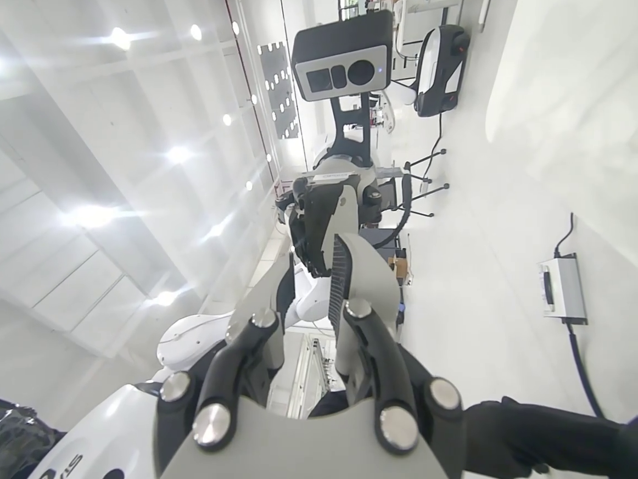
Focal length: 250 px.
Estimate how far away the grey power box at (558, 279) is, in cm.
96.8
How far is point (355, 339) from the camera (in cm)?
8.5
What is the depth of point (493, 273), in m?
1.596
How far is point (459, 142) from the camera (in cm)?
226.8
